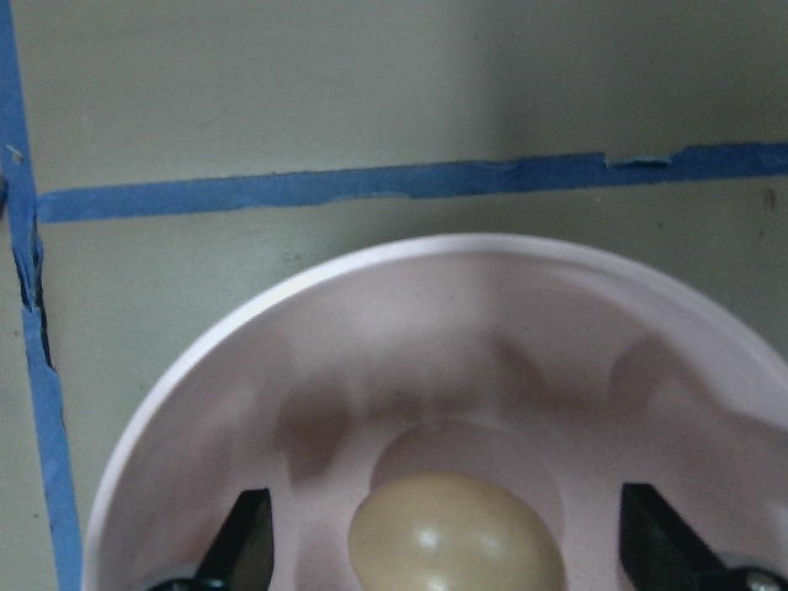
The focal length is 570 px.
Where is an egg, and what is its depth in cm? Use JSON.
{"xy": [431, 530], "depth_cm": 14.4}
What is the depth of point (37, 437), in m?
0.179
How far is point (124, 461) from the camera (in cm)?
13.0
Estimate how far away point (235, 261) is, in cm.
16.7
